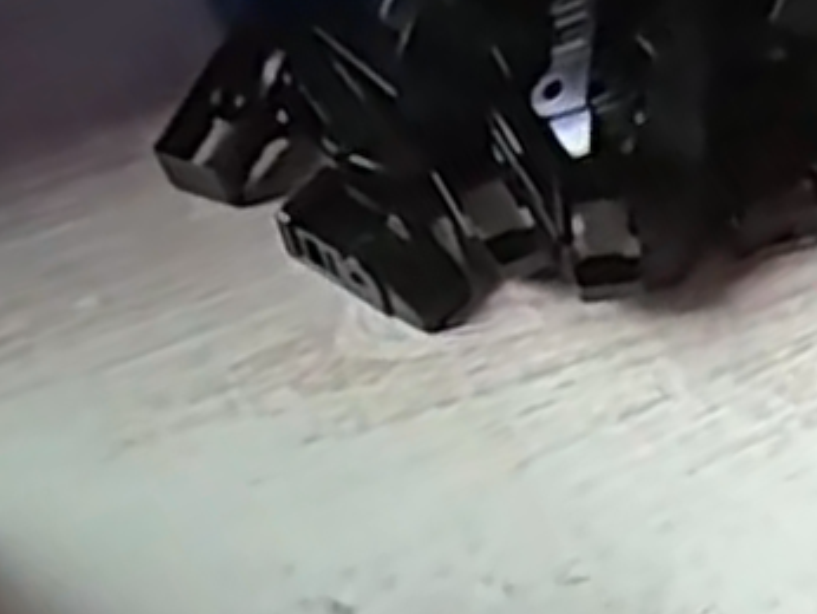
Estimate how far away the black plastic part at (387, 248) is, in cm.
42.0
